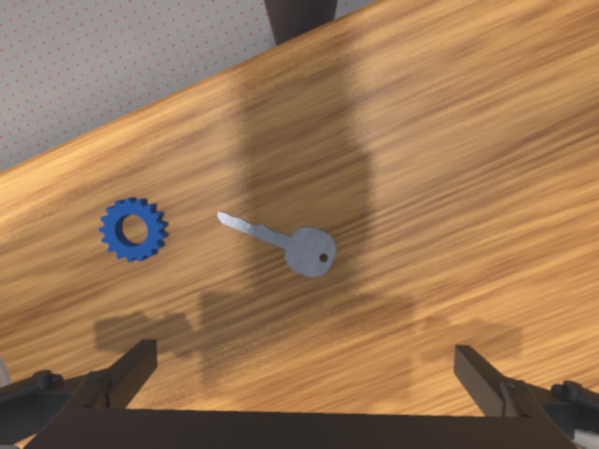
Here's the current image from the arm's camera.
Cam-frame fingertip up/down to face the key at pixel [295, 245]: Up.
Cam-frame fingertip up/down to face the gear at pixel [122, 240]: Up.
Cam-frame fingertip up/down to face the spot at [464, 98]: Up.
